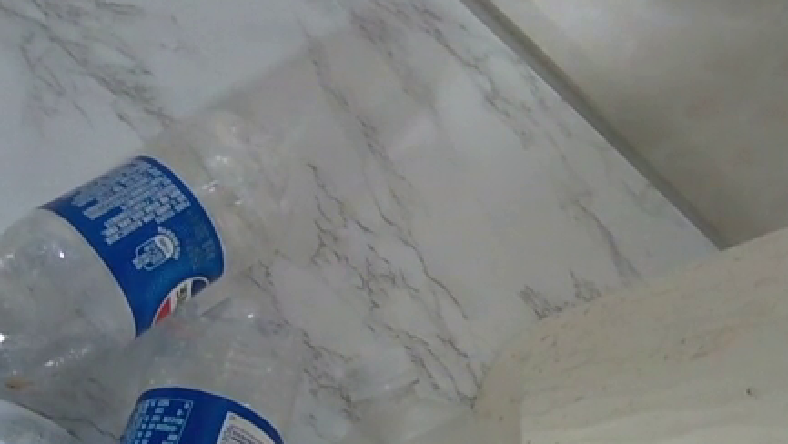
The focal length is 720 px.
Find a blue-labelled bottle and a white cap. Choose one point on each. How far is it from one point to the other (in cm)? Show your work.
Blue-labelled bottle: pixel (102, 261), depth: about 23.4 cm
White cap: pixel (0, 433), depth: about 21.5 cm
Offset in the image plane: about 5.8 cm
Depth offset = 23.4 - 21.5 = 1.9 cm
Straight-line distance = sqrt(offset in the image plane^2 + depth offset^2) = sqrt(5.8^2 + 1.9^2) = 6.1 cm
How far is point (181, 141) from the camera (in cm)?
32.4
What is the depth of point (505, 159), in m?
0.461
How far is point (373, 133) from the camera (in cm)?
39.7
